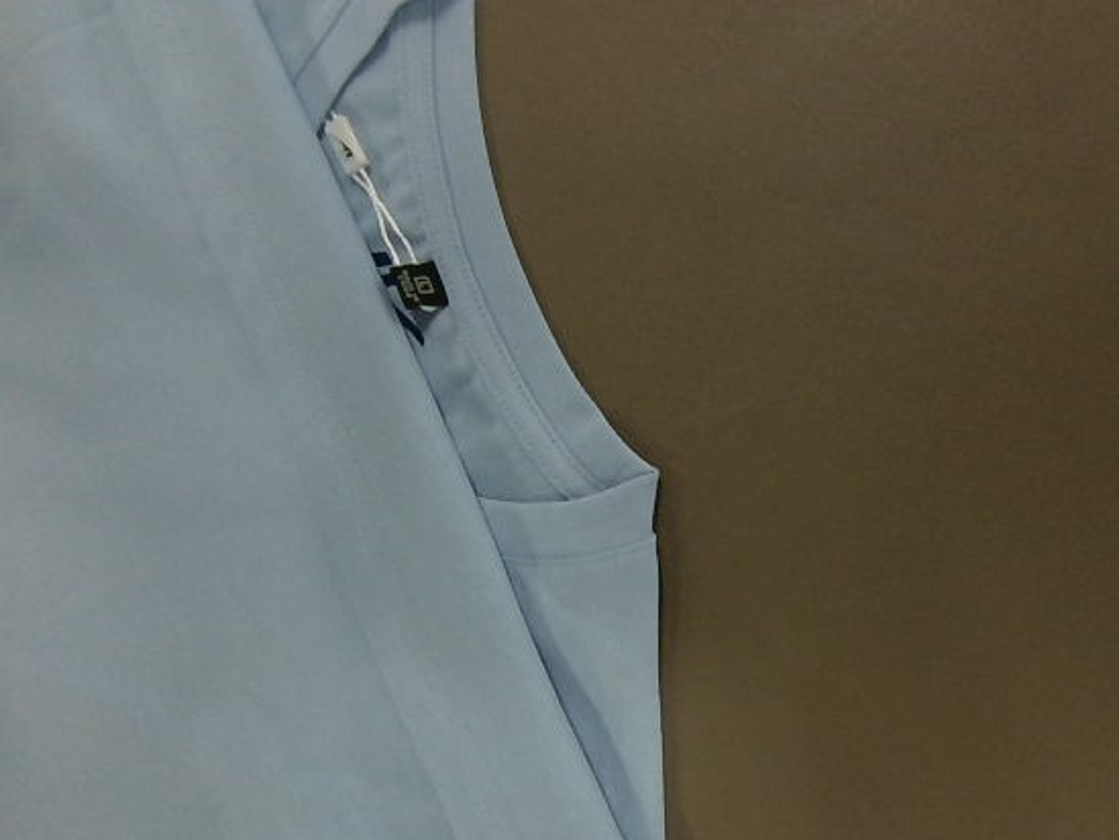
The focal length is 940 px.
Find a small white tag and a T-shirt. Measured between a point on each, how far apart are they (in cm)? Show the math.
Small white tag: at (337, 127), depth ≈ 29.5 cm
T-shirt: at (333, 732), depth ≈ 29.7 cm
Difference across the image ≈ 19.0 cm
Depth difference = 29.7 - 29.5 = 0.2 cm
Distance = √(difference across the image² + depth difference²) = √(19.0² + 0.2²) = 19.0 cm
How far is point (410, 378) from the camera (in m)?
0.284
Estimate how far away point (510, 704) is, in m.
0.280
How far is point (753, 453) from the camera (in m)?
0.266
